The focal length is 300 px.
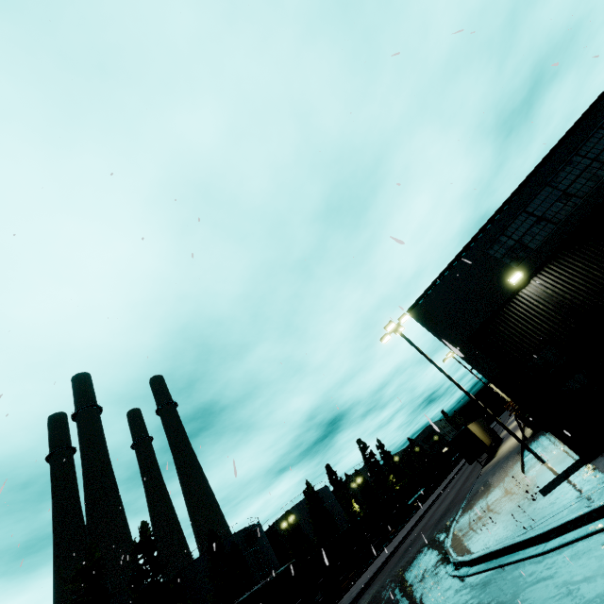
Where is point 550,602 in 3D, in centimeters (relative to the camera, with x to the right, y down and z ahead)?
(502, 607, 610)

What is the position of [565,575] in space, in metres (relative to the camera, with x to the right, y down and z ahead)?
(5.65, 5.85, 6.46)

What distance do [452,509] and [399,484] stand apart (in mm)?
58320

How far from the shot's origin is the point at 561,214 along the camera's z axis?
11.9 m

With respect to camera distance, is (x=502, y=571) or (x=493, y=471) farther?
(x=493, y=471)

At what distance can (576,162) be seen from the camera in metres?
12.0

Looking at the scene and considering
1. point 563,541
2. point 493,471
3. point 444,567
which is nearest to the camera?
point 563,541

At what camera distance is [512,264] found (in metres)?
12.5

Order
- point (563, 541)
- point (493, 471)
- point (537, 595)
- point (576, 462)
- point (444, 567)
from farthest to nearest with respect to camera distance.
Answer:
point (493, 471), point (444, 567), point (576, 462), point (563, 541), point (537, 595)

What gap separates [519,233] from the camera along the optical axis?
12.6m

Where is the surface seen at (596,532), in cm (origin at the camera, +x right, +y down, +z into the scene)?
(667, 522, 683)

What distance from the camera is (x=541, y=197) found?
12.4 metres

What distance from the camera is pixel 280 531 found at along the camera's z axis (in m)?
58.0

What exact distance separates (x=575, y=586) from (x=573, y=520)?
2.09m

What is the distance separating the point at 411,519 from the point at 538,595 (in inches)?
1901

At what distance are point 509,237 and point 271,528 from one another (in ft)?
221

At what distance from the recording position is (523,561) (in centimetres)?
843

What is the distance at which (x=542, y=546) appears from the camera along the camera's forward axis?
26.6 ft

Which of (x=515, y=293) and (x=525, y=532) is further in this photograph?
(x=515, y=293)

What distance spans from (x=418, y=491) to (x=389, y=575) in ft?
139

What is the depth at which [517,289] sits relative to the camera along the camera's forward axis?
476 inches

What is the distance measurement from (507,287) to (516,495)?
359 inches

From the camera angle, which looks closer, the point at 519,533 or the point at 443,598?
the point at 519,533
